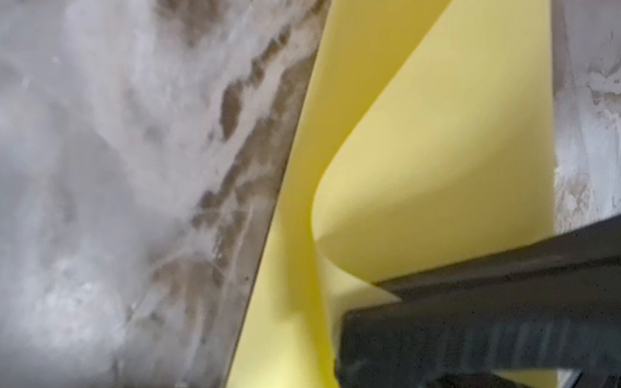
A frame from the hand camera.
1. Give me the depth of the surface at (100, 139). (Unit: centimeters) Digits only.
7.1
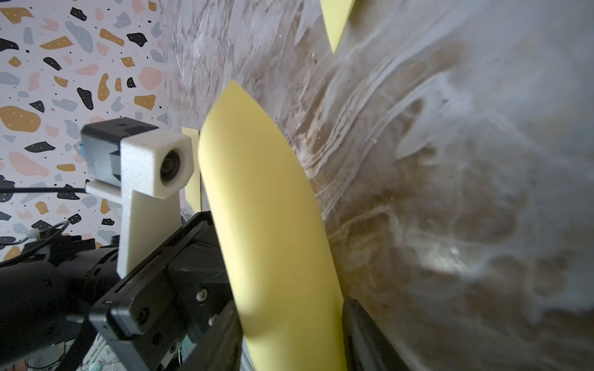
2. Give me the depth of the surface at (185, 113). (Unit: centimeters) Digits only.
41.7
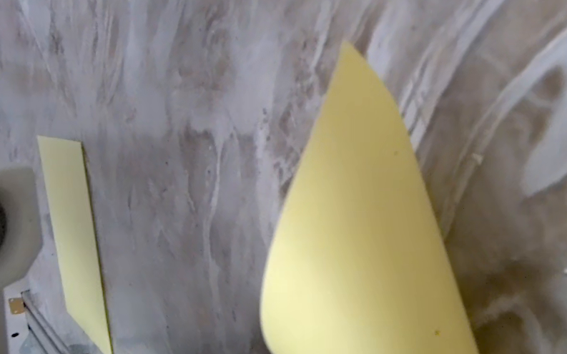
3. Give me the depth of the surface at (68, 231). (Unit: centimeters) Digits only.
43.3
